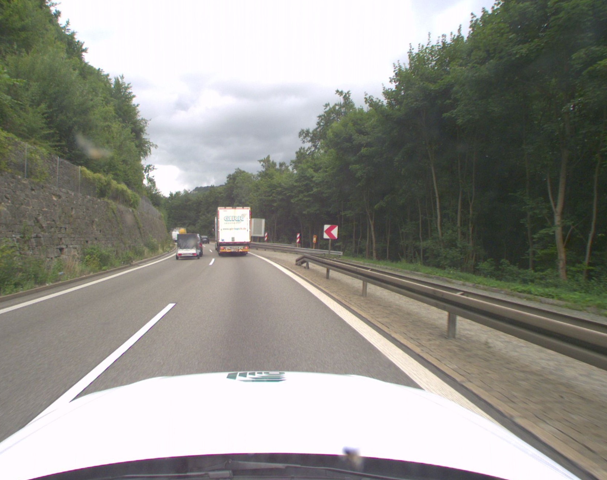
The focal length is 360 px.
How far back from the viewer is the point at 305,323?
6371 millimetres

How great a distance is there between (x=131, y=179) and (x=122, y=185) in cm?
743

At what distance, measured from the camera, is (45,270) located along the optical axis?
11.4m

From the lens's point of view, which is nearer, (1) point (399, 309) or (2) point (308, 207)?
(1) point (399, 309)

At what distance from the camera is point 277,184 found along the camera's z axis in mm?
47650

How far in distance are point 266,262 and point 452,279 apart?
9420mm

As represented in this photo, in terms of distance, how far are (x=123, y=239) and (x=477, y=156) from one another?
76.6 ft

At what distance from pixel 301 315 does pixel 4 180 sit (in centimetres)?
1126

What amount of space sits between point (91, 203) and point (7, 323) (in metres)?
13.7

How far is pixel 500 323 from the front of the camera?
4.53 metres

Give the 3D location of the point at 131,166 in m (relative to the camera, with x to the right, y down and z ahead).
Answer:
(-17.06, -7.13, 32.72)

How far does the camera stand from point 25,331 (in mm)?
5524

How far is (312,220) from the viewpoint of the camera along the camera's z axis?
58.4 m

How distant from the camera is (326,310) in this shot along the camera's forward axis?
7.43m

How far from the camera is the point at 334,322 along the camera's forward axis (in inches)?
257

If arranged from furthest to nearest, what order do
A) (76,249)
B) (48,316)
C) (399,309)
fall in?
(76,249)
(399,309)
(48,316)

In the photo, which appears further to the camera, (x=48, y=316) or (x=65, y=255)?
(x=65, y=255)

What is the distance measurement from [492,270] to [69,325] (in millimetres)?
19189

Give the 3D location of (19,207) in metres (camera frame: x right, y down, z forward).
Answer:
(-9.96, -1.14, 11.09)

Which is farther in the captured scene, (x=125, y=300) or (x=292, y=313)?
(x=125, y=300)

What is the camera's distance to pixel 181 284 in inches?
439

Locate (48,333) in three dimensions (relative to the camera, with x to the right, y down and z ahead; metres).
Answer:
(-4.21, 1.53, 5.32)

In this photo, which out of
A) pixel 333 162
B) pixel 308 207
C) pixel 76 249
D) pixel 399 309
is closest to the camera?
pixel 399 309
